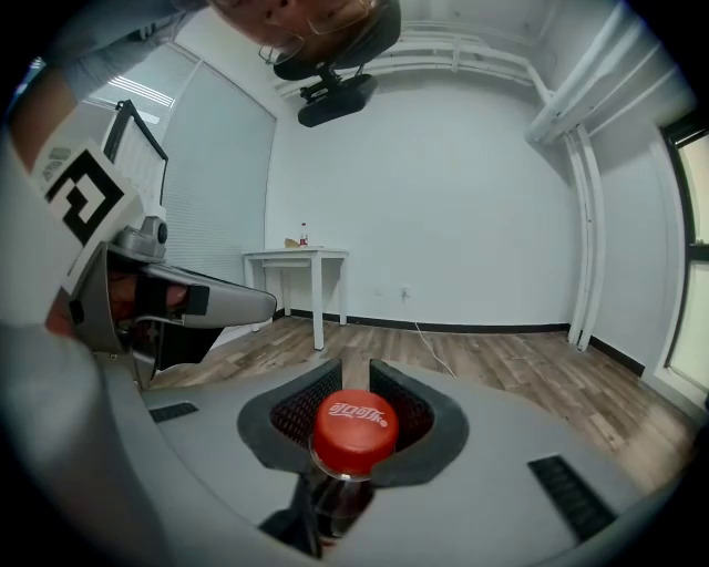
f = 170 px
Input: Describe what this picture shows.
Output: A wide-angle view of a white room with a wooden-look floor, where a gripper holds a bottle by its red cap, a person leans in from above, and a small table stands near the far wall.
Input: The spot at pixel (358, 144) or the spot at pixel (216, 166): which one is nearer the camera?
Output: spot at pixel (216, 166)
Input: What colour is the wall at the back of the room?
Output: The back wall is white.
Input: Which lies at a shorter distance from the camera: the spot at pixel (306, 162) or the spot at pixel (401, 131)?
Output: spot at pixel (401, 131)
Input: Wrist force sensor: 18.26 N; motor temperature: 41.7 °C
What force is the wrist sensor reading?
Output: 18.26 N
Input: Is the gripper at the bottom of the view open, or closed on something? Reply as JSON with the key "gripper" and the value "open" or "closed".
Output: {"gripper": "closed"}
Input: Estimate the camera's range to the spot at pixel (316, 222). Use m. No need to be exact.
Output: 1.7
